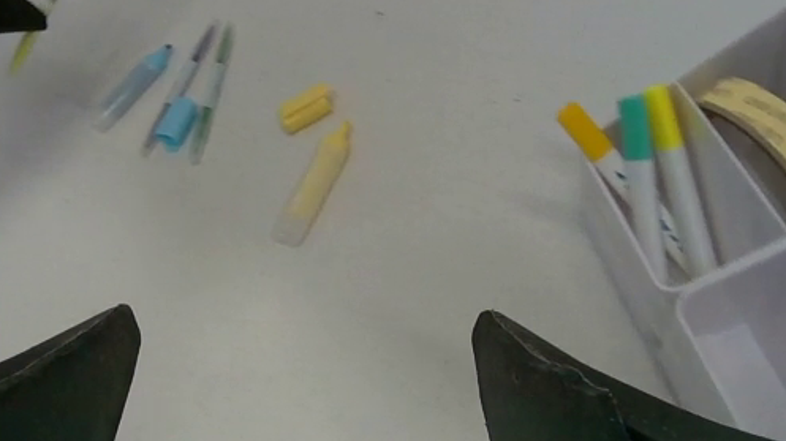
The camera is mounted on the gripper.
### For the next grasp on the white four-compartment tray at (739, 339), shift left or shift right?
right

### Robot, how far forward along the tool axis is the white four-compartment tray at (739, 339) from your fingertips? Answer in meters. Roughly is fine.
0.08 meters

